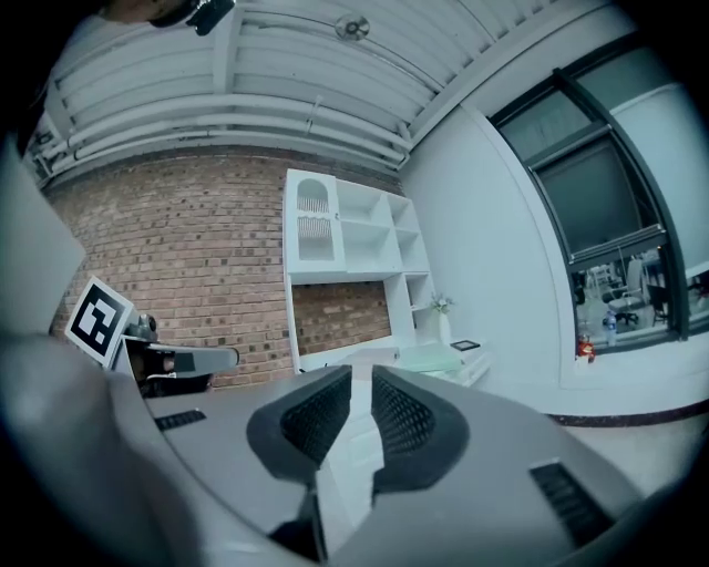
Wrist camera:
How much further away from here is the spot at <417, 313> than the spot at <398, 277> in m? 0.199 metres.
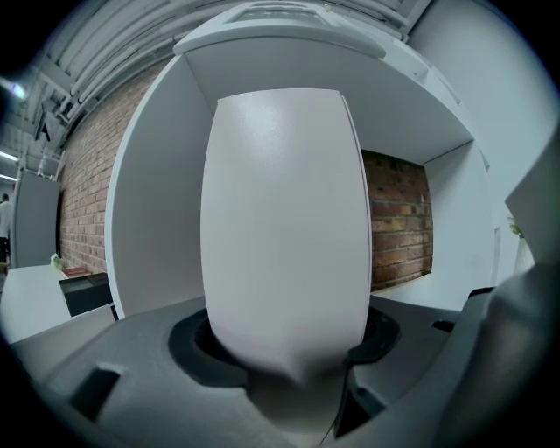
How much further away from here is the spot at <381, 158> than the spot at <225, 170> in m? 0.349 metres.
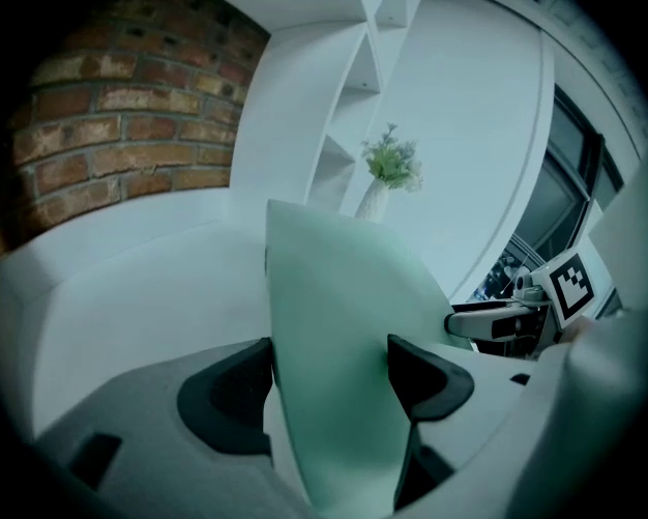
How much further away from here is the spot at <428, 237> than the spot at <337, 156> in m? 0.245 metres.
